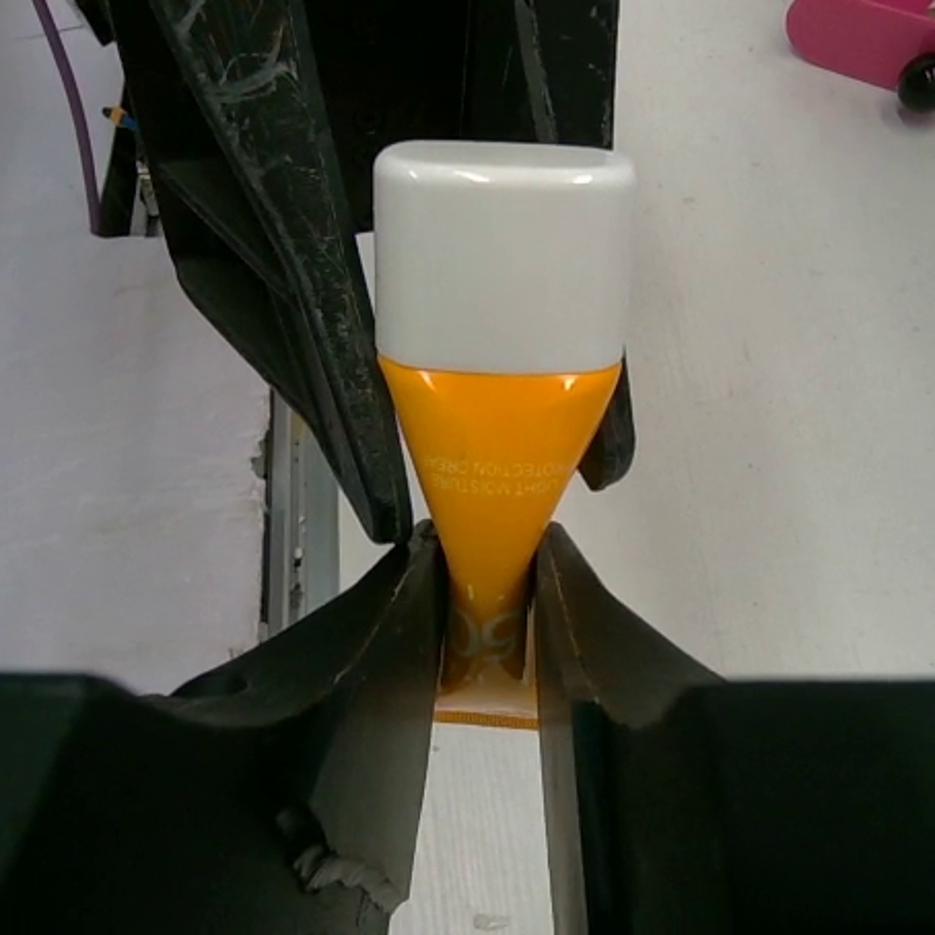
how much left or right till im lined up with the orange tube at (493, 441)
The side offset from the fingertips to the orange tube at (493, 441) works out to 0.2 centimeters to the right.
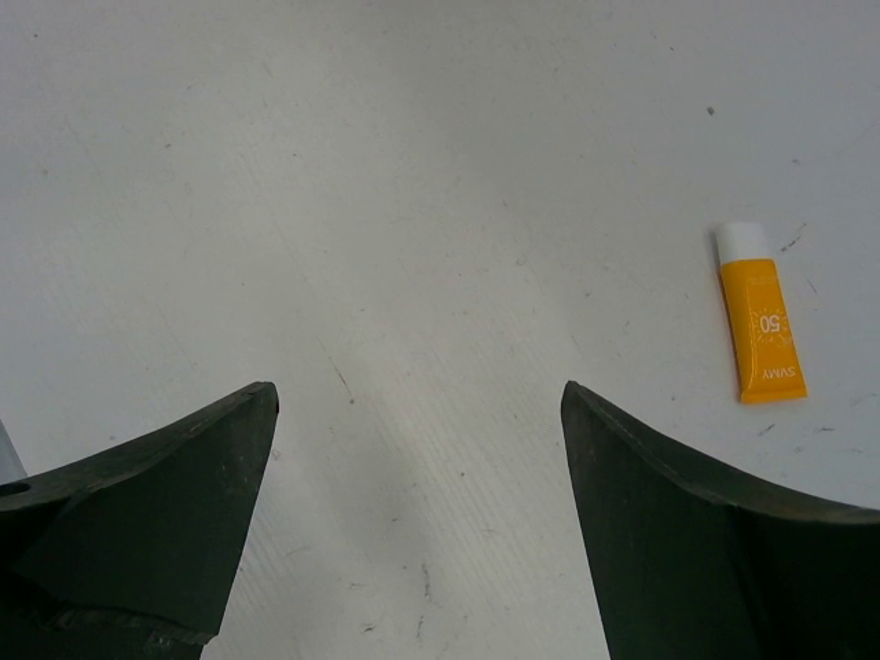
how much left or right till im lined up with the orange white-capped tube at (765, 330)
The side offset from the fingertips to the orange white-capped tube at (765, 330) works out to 20.7 centimeters to the right.
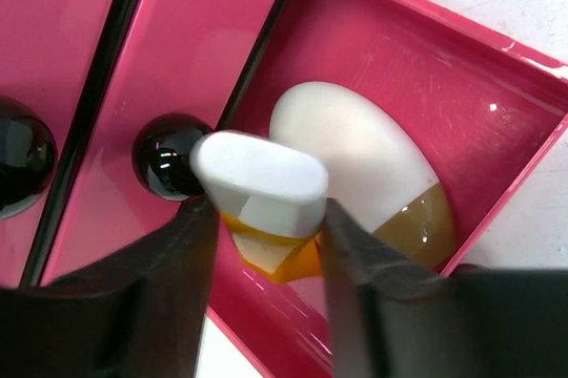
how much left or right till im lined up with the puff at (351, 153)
The side offset from the fingertips to the puff at (351, 153) works out to 3.3 centimeters to the right.
